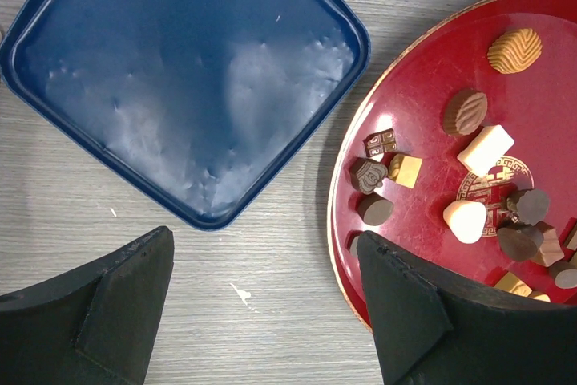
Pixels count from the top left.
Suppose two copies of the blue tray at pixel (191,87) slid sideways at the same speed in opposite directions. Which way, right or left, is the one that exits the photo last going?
right
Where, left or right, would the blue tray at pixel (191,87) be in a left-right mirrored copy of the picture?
right
